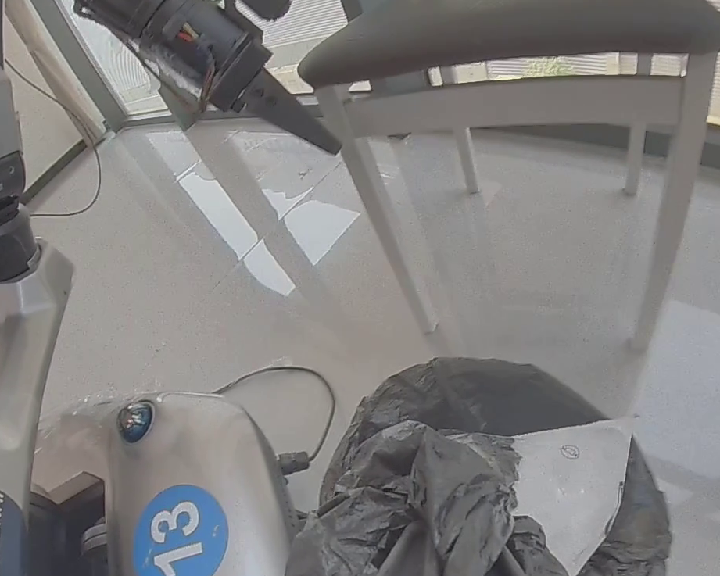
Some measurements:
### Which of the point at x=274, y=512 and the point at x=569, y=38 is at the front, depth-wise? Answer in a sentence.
Of the point at x=274, y=512 and the point at x=569, y=38, the shallower in depth is the point at x=569, y=38.

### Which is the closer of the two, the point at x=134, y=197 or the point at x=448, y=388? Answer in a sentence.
Between the point at x=134, y=197 and the point at x=448, y=388, the lens is nearest to the point at x=448, y=388.

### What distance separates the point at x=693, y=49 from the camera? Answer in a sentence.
The point at x=693, y=49 appears at a camera distance of 19.4 cm.

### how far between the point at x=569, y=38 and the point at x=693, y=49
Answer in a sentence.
The estimated distance from the point at x=693, y=49 to the point at x=569, y=38 is 9.0 cm.

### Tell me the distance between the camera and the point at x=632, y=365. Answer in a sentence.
From where the picture was taken, the point at x=632, y=365 is about 47.1 cm away.

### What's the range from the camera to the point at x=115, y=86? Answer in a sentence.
Relative to the camera, the point at x=115, y=86 sits at a depth of 259.5 cm.

